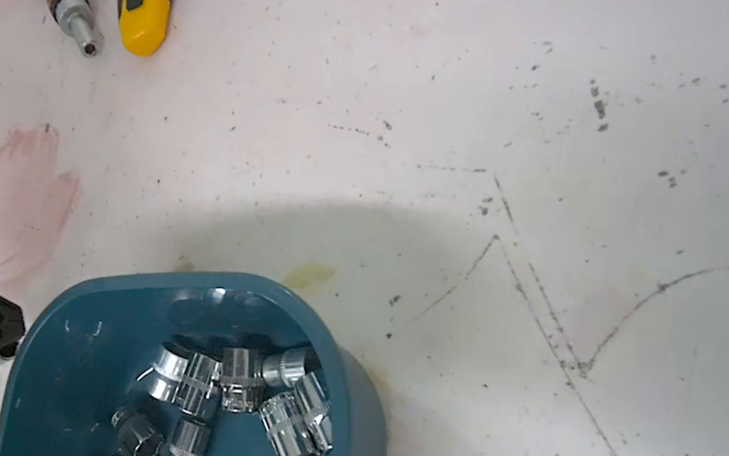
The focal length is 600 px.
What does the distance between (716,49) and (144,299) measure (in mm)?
217

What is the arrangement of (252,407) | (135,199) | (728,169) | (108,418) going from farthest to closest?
(135,199) > (108,418) > (252,407) > (728,169)

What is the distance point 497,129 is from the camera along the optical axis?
0.26 metres

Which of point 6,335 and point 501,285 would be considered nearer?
point 501,285

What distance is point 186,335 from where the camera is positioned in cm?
26.5

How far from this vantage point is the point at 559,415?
21.3 cm

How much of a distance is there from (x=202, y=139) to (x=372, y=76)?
3.80 inches

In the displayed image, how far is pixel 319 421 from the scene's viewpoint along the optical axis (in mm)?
225

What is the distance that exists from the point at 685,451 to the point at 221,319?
164mm

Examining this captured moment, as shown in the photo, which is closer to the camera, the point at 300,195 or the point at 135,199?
the point at 300,195

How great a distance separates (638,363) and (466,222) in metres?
0.08

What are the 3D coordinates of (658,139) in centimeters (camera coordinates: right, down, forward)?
(9.7, -2.5, 23.2)

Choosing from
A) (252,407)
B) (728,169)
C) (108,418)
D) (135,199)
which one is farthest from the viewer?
(135,199)

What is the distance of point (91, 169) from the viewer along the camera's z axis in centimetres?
35.4

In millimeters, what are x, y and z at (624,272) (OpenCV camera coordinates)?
(85, 16, 222)

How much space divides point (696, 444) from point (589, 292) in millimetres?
54

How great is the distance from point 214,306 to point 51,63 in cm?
27.4

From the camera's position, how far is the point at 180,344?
0.882ft

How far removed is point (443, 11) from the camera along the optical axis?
0.935 ft

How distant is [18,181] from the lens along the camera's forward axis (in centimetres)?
38.2

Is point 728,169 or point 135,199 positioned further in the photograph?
point 135,199

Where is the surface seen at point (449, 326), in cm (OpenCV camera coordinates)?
(3.1, 3.6, 23.8)

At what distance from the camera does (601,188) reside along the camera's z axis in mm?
234
